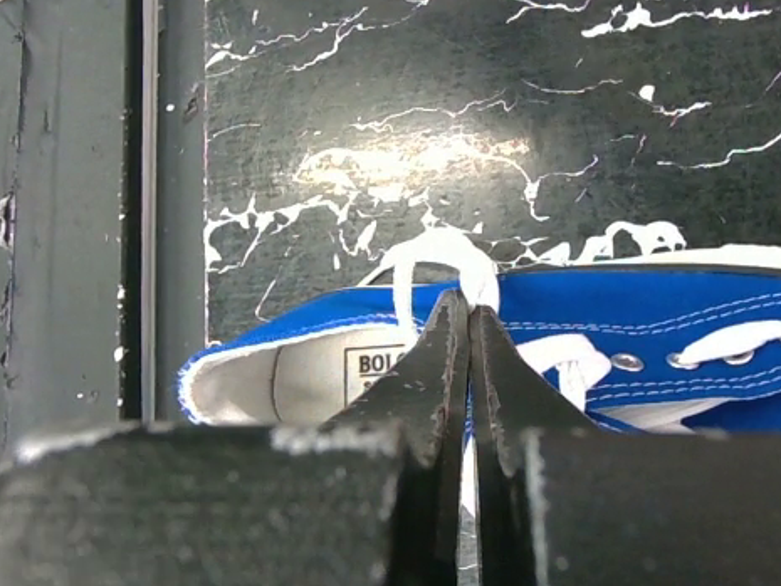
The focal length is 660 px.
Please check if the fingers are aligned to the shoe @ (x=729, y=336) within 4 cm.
No
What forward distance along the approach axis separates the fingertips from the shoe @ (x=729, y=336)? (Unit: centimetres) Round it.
Still 2 cm.
